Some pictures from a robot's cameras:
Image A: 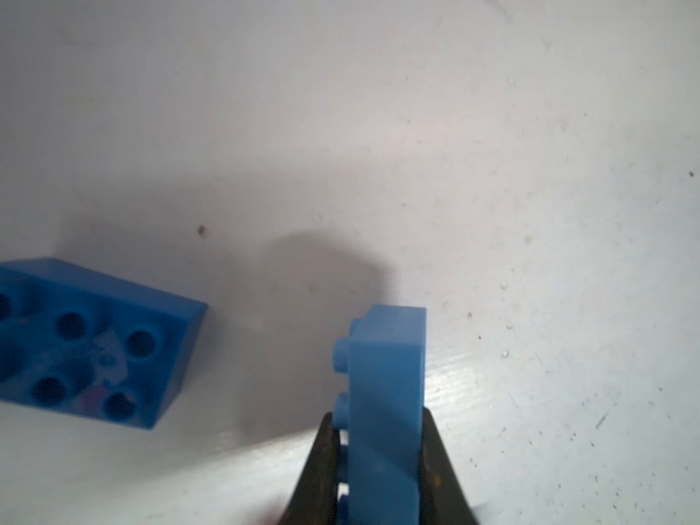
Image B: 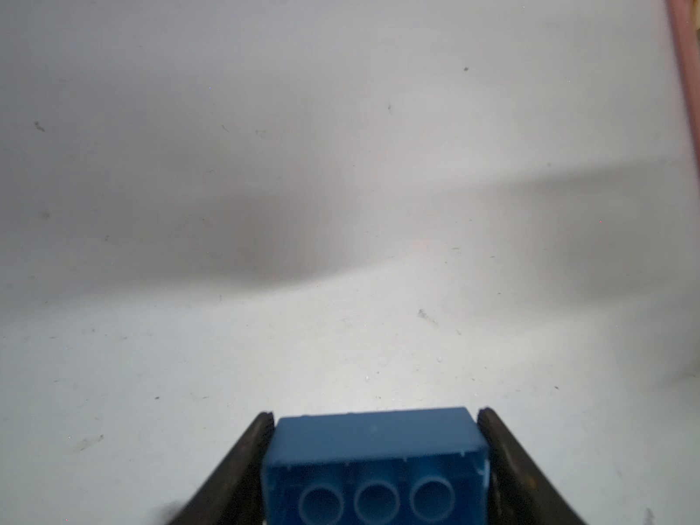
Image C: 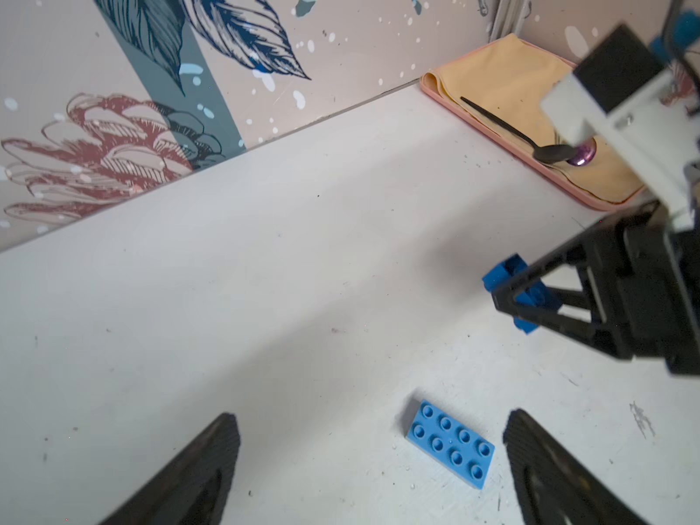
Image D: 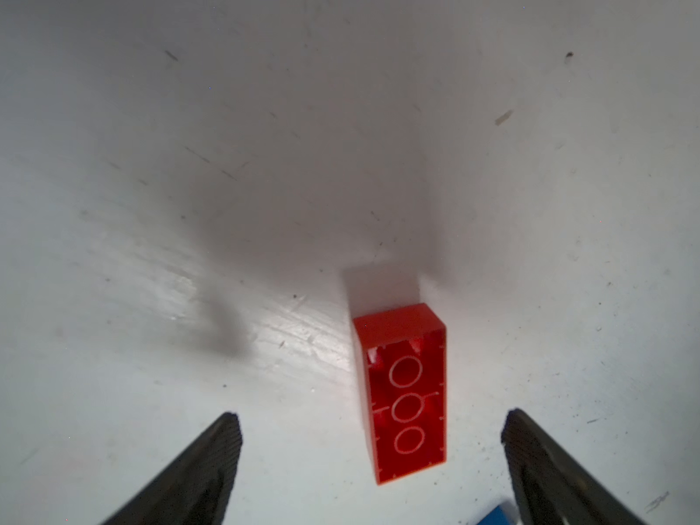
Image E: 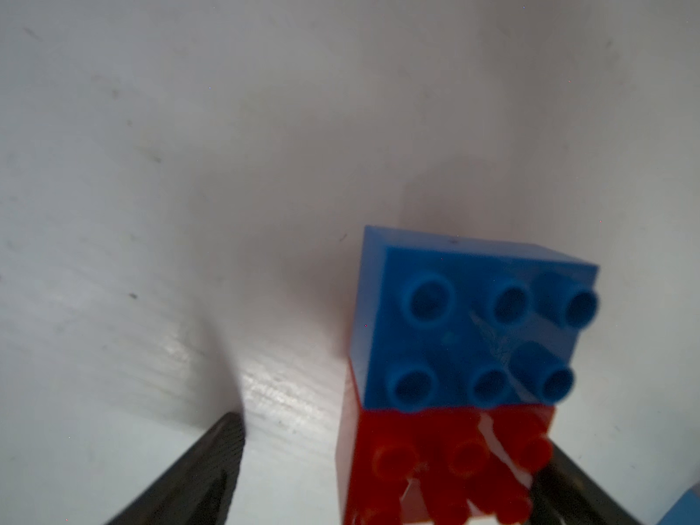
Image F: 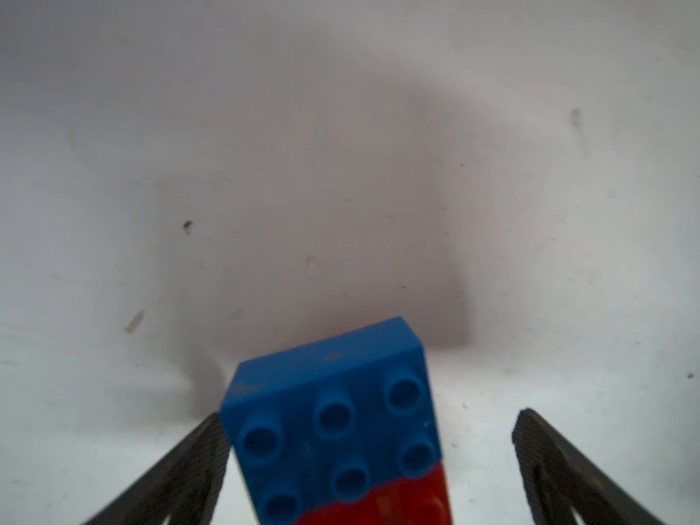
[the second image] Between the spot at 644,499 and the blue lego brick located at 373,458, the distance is 13.6 inches.
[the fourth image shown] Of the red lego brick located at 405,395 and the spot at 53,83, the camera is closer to the spot at 53,83.
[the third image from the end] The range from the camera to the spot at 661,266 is 5.8 inches.
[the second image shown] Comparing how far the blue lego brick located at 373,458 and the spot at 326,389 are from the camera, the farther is the spot at 326,389.
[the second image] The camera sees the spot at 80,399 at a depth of 6.2 inches.
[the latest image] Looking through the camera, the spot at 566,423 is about 5.1 inches away.
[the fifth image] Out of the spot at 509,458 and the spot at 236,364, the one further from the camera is the spot at 236,364.
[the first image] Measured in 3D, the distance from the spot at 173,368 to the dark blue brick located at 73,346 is 0.9 inches.
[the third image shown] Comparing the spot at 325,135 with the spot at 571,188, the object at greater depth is the spot at 325,135.
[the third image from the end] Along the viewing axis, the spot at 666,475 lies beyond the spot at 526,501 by 5.4 inches.
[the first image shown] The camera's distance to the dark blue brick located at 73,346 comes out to 3.2 inches.
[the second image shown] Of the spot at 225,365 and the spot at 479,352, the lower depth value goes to the spot at 225,365.
